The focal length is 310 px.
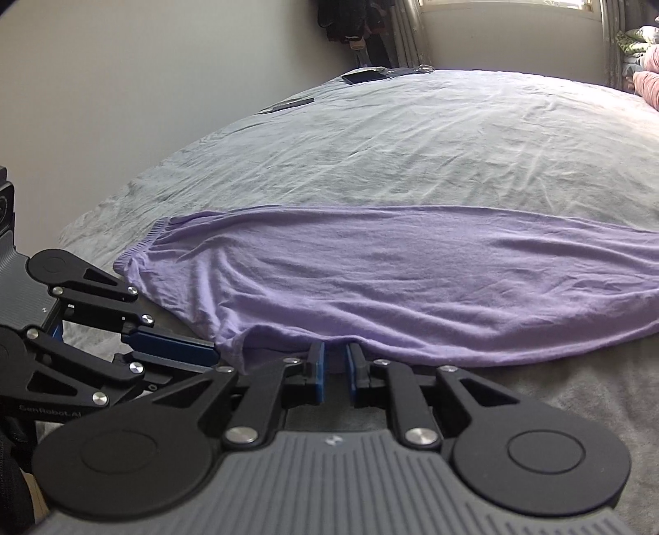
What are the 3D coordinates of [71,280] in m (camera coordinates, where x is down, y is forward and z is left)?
(0.004, 0.139, 0.162)

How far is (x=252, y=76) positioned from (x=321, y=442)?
2.081m

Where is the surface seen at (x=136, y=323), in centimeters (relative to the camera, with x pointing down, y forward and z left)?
(2.9, 15.0, 11.2)

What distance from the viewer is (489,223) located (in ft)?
0.747

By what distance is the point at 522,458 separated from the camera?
0.043 metres

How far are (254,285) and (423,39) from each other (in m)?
2.522

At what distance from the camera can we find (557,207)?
228 millimetres

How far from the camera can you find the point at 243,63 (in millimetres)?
1528

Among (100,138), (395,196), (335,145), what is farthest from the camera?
(100,138)

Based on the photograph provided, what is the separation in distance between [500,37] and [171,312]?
99.94 inches

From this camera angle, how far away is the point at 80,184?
1074mm

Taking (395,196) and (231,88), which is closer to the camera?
(395,196)

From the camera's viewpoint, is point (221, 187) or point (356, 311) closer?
point (356, 311)

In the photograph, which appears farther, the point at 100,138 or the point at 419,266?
the point at 100,138

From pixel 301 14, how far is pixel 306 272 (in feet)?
7.893

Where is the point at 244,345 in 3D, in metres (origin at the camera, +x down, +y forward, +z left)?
(0.041, 0.167, 0.050)

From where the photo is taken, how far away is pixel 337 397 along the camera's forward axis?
0.494ft

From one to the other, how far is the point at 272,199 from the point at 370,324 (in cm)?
24.4

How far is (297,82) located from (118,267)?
2.070m

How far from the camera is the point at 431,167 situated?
0.339 metres

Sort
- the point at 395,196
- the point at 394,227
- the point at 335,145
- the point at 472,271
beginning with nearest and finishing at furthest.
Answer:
1. the point at 472,271
2. the point at 394,227
3. the point at 395,196
4. the point at 335,145

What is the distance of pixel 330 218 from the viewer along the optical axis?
291mm

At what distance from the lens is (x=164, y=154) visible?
1390 mm
